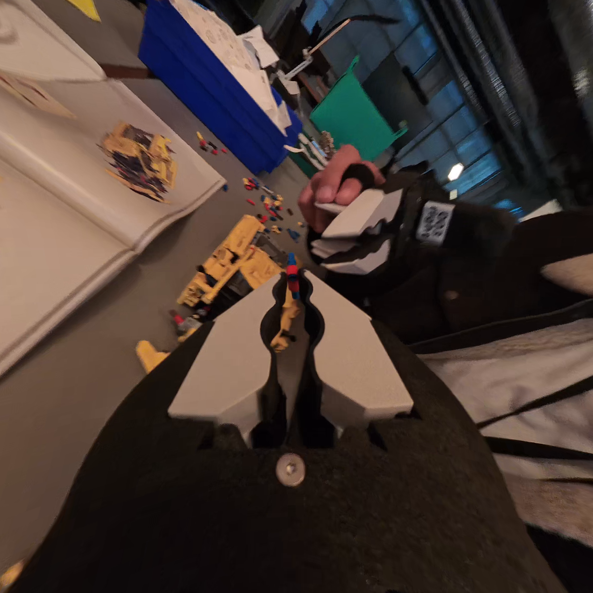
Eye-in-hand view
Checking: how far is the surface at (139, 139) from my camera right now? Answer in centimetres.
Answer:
Maybe 33.4 centimetres.
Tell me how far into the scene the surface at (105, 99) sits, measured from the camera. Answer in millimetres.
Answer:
Roughly 323 millimetres.
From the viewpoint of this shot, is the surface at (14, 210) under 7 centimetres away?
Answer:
no
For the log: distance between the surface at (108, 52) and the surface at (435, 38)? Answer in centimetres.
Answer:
Just about 712.2 centimetres.
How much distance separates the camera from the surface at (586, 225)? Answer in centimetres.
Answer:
The surface at (586, 225) sits about 30.4 centimetres away.
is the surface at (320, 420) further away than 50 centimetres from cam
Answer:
no
